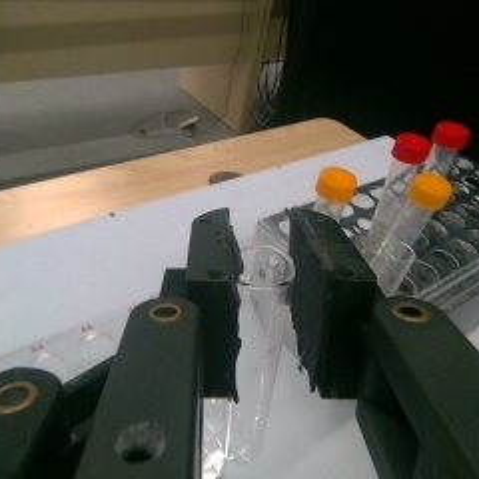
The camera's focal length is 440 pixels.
How much jaw opening does the orange cap located at (338, 180) require (mm)? Tell me briefly.
=> Close to 20 mm.
i need the depth for the red cap located at (410, 148)
Give it in mm. Tell me briefly.
=> Approximately 261 mm.
